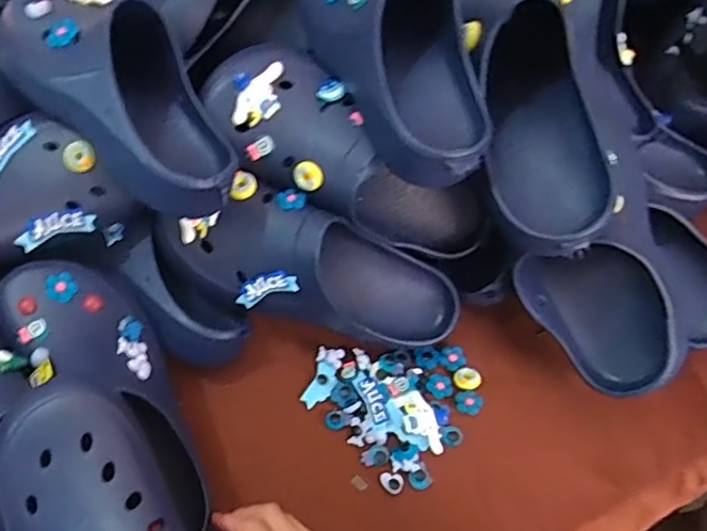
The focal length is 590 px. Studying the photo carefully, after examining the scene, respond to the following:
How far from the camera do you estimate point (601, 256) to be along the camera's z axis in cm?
56.2

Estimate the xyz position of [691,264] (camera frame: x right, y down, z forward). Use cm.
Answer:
(31.3, 0.2, 60.2)

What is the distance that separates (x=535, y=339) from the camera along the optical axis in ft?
2.080

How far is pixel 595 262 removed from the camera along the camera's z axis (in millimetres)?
563

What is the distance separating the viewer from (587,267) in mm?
568

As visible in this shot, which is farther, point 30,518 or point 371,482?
point 371,482

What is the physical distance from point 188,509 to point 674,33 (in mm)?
836

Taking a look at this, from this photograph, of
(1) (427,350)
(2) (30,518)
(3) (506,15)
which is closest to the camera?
(2) (30,518)

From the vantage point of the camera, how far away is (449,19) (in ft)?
1.600

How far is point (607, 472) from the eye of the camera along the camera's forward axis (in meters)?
0.565

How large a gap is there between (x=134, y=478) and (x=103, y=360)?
4.69 inches

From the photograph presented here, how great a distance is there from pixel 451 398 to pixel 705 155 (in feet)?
1.397

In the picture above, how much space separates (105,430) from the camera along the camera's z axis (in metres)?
0.368

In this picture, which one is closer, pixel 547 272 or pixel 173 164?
pixel 173 164

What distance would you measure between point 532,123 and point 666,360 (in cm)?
23.2

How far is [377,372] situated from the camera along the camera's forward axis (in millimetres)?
590

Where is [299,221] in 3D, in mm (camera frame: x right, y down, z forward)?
(-48, -37, 517)

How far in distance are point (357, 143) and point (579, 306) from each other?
0.257 metres

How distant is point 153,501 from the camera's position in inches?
14.29

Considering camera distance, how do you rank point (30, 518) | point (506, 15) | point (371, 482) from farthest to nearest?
1. point (371, 482)
2. point (506, 15)
3. point (30, 518)

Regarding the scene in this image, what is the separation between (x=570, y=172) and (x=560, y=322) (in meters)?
0.158

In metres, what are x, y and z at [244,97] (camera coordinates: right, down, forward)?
(-0.094, -0.141, 0.508)

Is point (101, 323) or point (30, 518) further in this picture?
point (101, 323)
